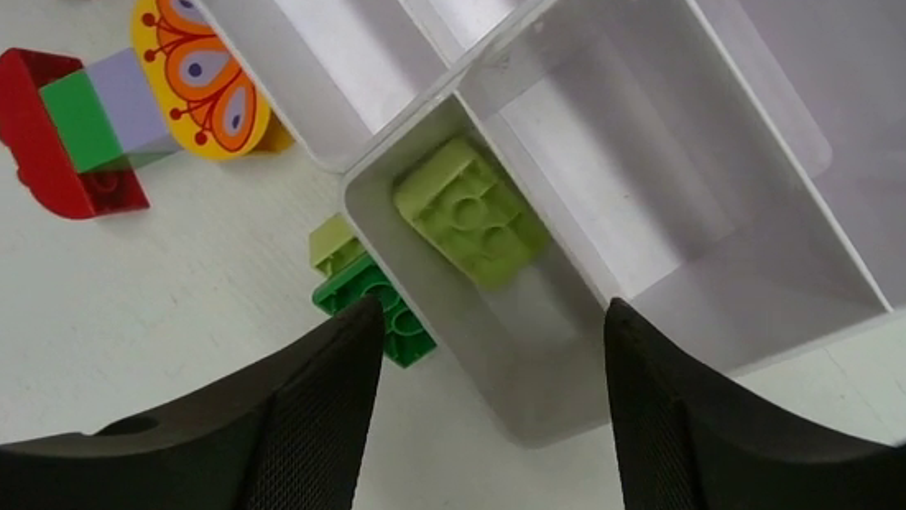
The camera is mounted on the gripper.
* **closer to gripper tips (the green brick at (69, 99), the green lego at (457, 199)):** The green lego
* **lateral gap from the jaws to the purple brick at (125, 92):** 5 inches to the left
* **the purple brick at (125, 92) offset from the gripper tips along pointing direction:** 4 inches
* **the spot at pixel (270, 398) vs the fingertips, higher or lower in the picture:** Lower
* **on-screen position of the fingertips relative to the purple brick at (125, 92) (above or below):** Below
